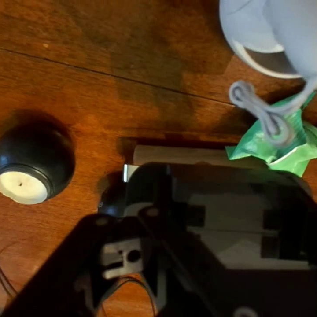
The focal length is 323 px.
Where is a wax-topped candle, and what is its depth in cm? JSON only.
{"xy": [32, 158], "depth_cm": 25.7}
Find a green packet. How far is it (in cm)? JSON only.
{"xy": [303, 147], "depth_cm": 26.8}
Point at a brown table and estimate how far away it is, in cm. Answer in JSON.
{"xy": [90, 101], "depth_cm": 27.2}
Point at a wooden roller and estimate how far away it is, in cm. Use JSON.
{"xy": [182, 155], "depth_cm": 29.2}
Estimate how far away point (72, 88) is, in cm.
26.4
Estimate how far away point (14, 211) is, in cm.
38.5
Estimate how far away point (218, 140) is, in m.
0.295
